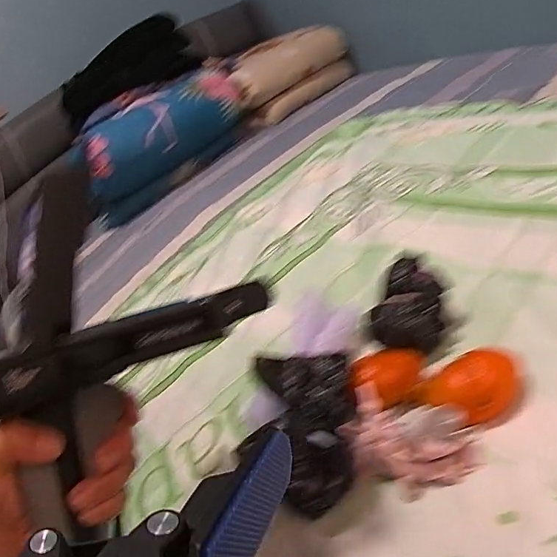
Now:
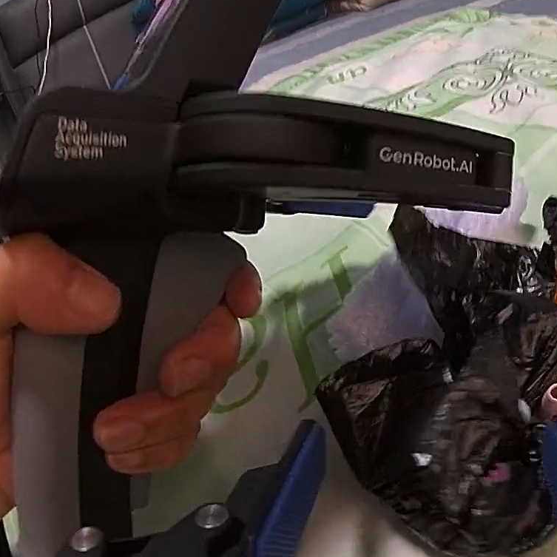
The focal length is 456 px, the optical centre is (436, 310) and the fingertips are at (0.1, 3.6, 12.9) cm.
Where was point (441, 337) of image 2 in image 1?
[289, 413]
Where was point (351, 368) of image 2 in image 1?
[247, 437]
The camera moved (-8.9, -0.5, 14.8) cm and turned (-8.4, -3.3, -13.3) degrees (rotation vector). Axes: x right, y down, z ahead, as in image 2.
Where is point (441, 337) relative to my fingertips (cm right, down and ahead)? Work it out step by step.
Match in image 1: (289, 413)
Lens distortion: too large to triangulate
Depth ≈ 14.8 cm
Right of the camera = (x − centre x) × depth ÷ focal length = (441 − 436) × 14.8 ÷ 456 = 0.2 cm
Down from the camera = (y − centre y) × depth ÷ focal length = (337 − 310) × 14.8 ÷ 456 = 0.9 cm
Offset = (right, down, depth) − fingertips = (0.2, 0.9, 14.8) − (0.1, 3.6, 12.9) = (0.1, -2.7, 1.9) cm
Between the fingers? no
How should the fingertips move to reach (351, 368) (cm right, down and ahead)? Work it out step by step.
Match in image 1: (247, 437)
Lens distortion: too large to triangulate
Depth ≈ 13.7 cm
Right of the camera = (x − centre x) × depth ÷ focal length = (351 − 436) × 13.7 ÷ 456 = -2.6 cm
Down from the camera = (y − centre y) × depth ÷ focal length = (368 − 310) × 13.7 ÷ 456 = 1.7 cm
Offset = (right, down, depth) − fingertips = (-2.6, 1.7, 13.7) − (0.1, 3.6, 12.9) = (-2.7, -1.9, 0.8) cm
Between the fingers? maybe
